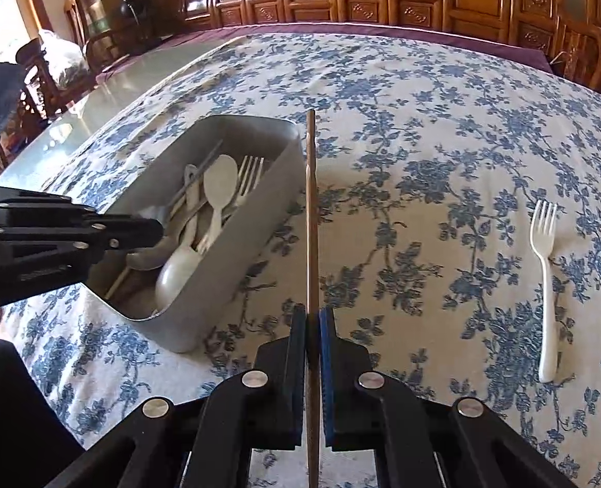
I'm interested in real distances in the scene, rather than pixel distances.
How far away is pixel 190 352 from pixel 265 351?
13.4cm

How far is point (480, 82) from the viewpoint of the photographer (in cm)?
39.9

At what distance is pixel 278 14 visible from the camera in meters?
1.202

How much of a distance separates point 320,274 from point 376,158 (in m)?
0.142

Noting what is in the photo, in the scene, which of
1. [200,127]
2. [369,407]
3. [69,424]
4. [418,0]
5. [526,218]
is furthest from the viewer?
[418,0]

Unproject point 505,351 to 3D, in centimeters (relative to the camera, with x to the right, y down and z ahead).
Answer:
(13.4, 7.1, 16.9)

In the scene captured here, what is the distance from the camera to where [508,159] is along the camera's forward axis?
279 millimetres

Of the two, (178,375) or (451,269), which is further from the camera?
(451,269)

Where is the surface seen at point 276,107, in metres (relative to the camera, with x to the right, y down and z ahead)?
(-0.033, -0.182, 0.397)

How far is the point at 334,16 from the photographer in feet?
3.624

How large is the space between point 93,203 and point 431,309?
389 mm

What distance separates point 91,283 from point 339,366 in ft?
0.752

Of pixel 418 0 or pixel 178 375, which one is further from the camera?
pixel 418 0

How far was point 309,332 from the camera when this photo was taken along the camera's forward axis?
114 mm

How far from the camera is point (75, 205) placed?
170 mm

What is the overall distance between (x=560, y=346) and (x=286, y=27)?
140.4 cm

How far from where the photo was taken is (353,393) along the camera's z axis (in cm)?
7.7

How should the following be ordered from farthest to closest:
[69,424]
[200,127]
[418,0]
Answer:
1. [418,0]
2. [200,127]
3. [69,424]

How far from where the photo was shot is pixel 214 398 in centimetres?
7.1

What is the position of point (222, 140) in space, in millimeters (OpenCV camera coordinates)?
(-83, -110, 318)

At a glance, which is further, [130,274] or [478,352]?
[130,274]

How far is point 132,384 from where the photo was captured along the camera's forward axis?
0.631ft

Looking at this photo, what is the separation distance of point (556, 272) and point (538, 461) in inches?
8.55
